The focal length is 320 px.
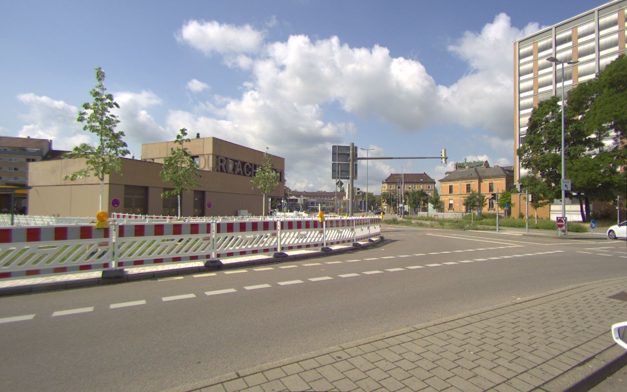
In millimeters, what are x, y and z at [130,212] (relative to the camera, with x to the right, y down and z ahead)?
(-11283, 848, 19594)

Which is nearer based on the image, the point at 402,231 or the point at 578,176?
the point at 402,231

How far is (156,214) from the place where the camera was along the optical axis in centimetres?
1965

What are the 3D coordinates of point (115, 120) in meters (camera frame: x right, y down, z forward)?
(-6.97, -2.59, 11.18)

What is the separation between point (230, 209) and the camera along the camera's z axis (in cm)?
3080

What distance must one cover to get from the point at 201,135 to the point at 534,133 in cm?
4153

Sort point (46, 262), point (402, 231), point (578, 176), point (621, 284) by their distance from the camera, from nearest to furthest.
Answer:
1. point (621, 284)
2. point (46, 262)
3. point (402, 231)
4. point (578, 176)

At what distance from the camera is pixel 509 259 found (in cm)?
943

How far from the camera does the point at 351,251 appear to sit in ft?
36.7

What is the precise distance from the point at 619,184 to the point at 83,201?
50.2 meters

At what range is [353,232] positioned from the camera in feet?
43.3

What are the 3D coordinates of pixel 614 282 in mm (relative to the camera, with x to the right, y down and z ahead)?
(5246, 1424, 5651)

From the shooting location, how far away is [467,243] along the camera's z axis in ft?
45.2

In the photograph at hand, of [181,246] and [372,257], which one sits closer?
[372,257]

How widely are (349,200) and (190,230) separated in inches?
636

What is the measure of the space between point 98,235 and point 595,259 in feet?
42.2

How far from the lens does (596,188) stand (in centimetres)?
3636

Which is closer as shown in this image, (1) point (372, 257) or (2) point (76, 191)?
(1) point (372, 257)

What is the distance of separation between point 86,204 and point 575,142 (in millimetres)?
49140

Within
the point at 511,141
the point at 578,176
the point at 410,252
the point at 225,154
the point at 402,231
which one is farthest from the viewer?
the point at 511,141

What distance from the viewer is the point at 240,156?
3211 cm

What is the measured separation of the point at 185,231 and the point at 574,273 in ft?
29.0

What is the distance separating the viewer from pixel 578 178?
118 feet
